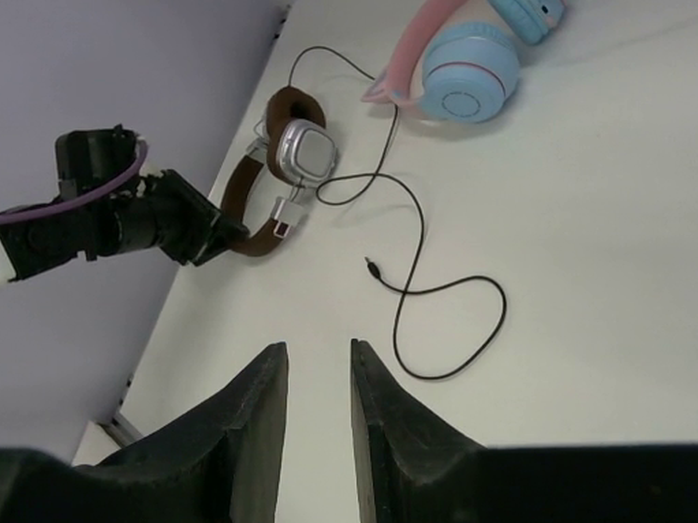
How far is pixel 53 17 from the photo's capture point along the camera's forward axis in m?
0.70

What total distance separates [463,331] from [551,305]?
72 millimetres

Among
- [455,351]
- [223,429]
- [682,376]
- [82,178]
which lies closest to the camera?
[223,429]

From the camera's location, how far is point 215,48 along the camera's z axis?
0.85 m

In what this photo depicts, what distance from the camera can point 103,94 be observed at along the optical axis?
754 mm

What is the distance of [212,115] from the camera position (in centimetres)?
86.3

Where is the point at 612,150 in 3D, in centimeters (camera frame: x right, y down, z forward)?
(19.4, -8.1, 40.1)

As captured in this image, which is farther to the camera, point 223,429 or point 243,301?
point 243,301

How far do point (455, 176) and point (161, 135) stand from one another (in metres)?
0.51

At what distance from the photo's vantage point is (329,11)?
0.77 meters

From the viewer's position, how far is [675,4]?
413 mm

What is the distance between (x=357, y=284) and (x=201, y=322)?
0.26 meters

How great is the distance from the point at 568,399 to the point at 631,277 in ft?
0.30

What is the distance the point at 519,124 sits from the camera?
468mm

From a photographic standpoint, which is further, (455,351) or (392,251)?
(392,251)

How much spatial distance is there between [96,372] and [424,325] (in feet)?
1.87

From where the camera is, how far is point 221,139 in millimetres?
879

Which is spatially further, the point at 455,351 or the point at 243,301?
the point at 243,301

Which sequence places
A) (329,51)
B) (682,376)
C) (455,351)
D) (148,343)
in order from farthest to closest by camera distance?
1. (148,343)
2. (329,51)
3. (455,351)
4. (682,376)

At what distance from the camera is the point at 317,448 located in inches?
19.00

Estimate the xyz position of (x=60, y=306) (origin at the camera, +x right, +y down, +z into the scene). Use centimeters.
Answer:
(-41.0, 6.4, 75.2)

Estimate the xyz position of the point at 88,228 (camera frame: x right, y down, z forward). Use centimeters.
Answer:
(-24.1, -3.0, 49.2)

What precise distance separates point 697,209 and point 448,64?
21.5 cm
